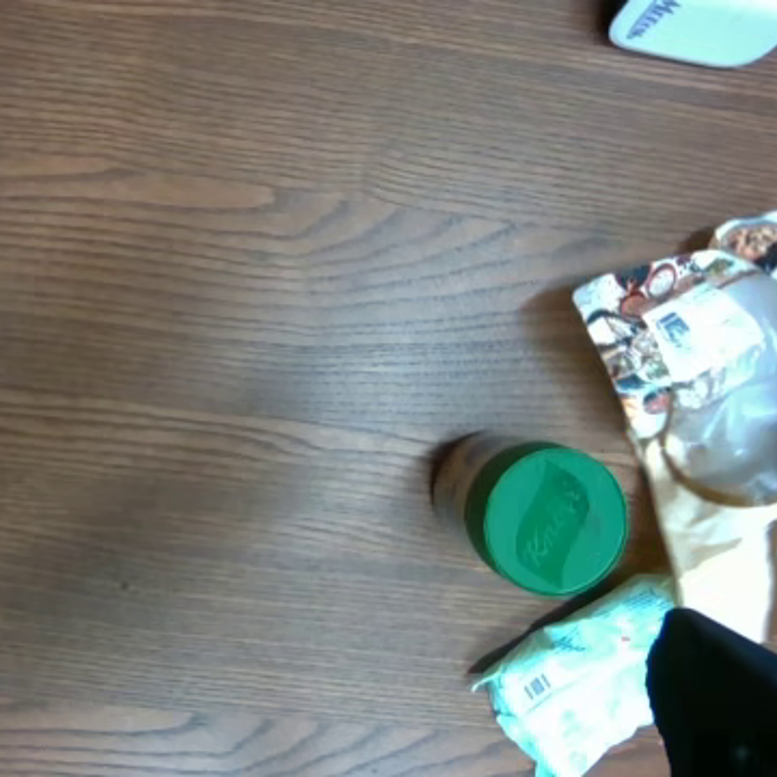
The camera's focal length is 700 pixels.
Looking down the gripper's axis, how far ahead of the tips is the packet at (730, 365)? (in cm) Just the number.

24.5

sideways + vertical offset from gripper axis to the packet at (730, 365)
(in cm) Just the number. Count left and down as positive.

(-20.6, 6.9)

